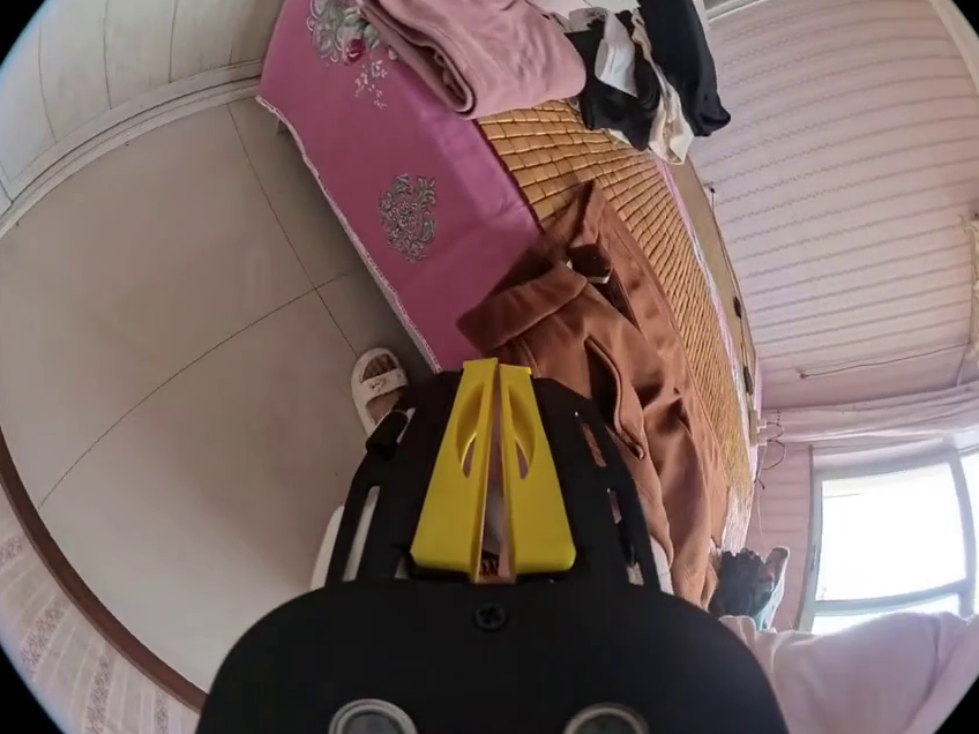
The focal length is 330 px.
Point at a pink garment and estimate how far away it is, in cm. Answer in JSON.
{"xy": [420, 194], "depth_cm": 39.9}
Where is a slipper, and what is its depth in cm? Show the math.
Pixel: (394, 377)
Endpoints: (355, 408), (395, 354)
Apparent size = √((395 − 355)² + (408 − 354)²) = 67 px
Real size ≈ 15.7 cm
Distance from the camera = focal length × real size / apparent size = 330 × 15.7 / 67 = 77.3 cm
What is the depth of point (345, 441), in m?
0.67
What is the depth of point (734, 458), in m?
1.07
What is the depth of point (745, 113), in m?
1.32
